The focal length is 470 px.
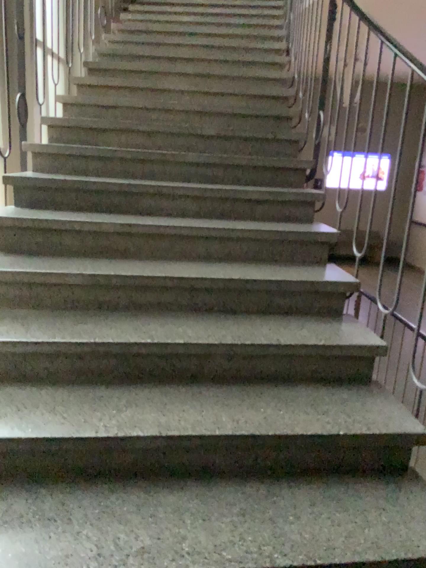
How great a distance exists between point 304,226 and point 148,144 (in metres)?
1.12

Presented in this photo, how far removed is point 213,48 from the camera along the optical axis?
4008 mm

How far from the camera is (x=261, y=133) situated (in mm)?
2936

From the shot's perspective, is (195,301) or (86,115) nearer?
(195,301)

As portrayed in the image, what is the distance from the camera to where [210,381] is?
165 cm

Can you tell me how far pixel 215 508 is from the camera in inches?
49.6

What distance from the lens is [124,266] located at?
1.89 m

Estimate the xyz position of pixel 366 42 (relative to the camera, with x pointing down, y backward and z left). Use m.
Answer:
(-1.01, -2.00, -0.66)

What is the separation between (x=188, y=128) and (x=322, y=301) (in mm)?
1564

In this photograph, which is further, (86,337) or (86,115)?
(86,115)

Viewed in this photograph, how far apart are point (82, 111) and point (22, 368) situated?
2.07 meters

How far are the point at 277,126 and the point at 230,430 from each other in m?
2.21

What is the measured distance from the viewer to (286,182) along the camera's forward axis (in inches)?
105

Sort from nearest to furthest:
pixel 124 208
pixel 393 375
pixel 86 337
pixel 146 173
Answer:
pixel 86 337 → pixel 124 208 → pixel 146 173 → pixel 393 375

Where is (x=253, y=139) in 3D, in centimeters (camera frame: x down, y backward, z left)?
(-85, -287, -25)

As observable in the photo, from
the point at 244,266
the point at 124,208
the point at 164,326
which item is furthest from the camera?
the point at 124,208

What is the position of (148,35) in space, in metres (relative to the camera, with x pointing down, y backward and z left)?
(-2.18, -4.19, 0.57)

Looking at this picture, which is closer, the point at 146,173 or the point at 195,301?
the point at 195,301

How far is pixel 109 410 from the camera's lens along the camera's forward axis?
1.42m

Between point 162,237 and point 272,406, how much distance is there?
980mm

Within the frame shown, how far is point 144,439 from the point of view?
1340mm

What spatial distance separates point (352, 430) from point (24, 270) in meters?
1.31

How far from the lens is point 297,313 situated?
6.37 ft
